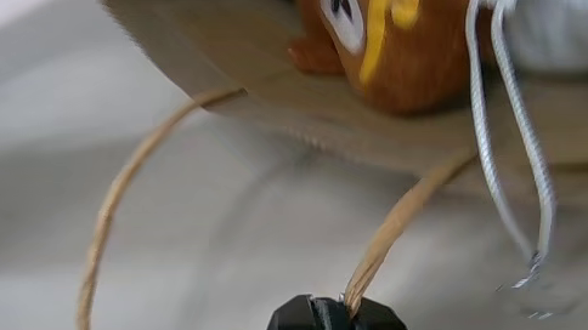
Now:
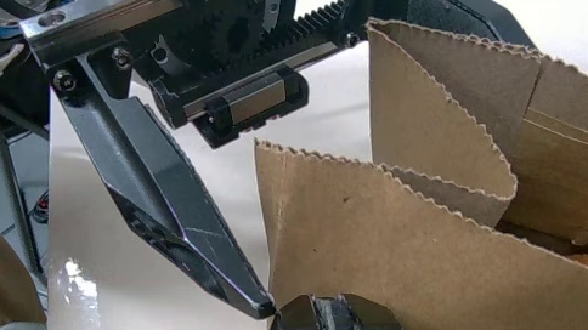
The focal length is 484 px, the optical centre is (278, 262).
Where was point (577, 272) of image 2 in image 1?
moved
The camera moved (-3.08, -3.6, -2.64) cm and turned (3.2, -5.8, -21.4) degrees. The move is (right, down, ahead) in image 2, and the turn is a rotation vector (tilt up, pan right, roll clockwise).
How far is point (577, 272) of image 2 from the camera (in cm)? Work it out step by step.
In image 1: it moved, so can't triangulate
Depth ~ 7.2 cm
